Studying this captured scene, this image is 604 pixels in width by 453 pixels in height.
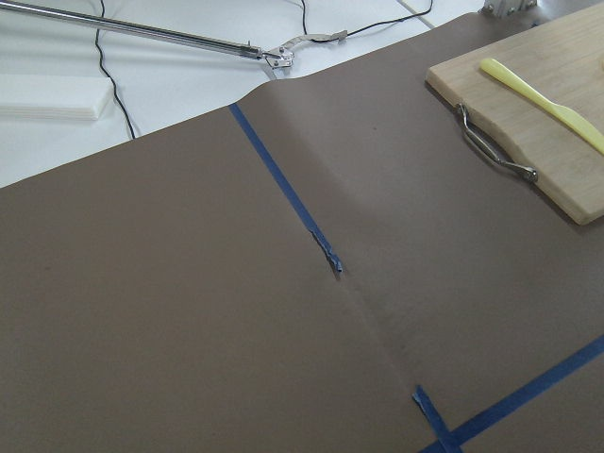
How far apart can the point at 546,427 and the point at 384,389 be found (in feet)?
0.37

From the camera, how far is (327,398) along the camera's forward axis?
32.3 centimetres

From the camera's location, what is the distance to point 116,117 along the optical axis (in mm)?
655

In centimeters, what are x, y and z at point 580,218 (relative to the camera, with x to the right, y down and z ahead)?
(24.6, -0.9, 38.8)

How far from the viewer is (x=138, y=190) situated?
43.9cm

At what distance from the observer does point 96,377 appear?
338mm

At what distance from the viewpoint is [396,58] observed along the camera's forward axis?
0.54 metres

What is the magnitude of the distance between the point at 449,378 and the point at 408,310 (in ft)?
0.20

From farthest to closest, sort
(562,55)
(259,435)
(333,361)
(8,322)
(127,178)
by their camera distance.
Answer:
(562,55)
(127,178)
(8,322)
(333,361)
(259,435)

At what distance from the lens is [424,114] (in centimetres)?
48.1

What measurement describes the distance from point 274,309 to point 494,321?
0.582 feet

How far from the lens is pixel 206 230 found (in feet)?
1.34

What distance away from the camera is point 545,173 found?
0.41m

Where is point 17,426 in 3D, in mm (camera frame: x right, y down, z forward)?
(-210, 145, 321)

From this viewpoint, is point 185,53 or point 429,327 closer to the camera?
point 429,327

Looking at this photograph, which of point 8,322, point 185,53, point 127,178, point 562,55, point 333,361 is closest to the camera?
point 333,361

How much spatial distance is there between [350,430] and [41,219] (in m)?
0.34

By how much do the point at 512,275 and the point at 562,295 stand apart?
0.131 ft

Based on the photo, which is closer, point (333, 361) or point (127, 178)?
point (333, 361)

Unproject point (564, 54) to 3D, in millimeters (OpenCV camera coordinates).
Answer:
(302, -201, 502)

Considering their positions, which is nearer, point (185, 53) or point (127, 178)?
point (127, 178)

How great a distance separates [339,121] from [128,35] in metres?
0.50

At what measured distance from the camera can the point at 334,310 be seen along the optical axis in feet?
1.18
